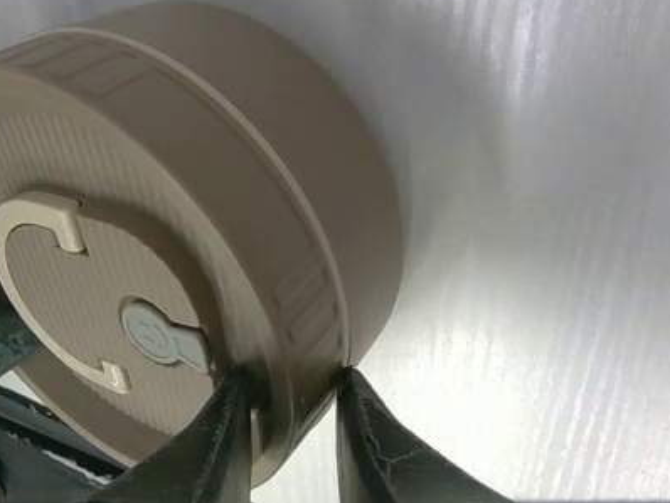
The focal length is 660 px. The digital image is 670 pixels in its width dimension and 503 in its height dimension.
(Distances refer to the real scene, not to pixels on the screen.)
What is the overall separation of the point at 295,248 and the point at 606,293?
0.073 metres

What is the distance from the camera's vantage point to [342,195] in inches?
5.56

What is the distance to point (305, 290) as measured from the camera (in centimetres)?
13.1

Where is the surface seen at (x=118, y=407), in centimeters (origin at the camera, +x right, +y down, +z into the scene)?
(-5.9, 4.3, 17.4)

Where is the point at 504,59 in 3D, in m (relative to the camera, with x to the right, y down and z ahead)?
(0.034, -0.038, 0.137)

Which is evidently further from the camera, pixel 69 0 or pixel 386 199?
pixel 69 0

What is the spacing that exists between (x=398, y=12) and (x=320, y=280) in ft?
0.193

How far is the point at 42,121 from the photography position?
5.20 inches

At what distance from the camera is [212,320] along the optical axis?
13.2cm

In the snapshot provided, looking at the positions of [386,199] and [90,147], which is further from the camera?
[386,199]

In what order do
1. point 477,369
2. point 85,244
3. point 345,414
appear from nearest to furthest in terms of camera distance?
point 345,414
point 85,244
point 477,369

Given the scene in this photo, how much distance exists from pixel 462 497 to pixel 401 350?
117 mm

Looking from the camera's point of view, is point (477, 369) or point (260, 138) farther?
point (477, 369)

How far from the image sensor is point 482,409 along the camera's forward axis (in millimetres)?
187

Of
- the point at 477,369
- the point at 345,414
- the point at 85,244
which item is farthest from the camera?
the point at 477,369

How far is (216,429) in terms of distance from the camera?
0.330 ft

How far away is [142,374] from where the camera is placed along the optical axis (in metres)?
0.156

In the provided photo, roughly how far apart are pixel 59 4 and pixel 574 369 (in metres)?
0.174

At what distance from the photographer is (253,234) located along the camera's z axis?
0.123 m

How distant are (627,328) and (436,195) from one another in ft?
0.175

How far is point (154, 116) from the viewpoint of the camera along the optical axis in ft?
0.400

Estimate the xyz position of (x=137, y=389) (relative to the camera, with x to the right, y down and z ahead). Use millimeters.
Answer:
(-50, 35, 163)

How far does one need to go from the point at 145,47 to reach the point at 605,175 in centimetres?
9.6
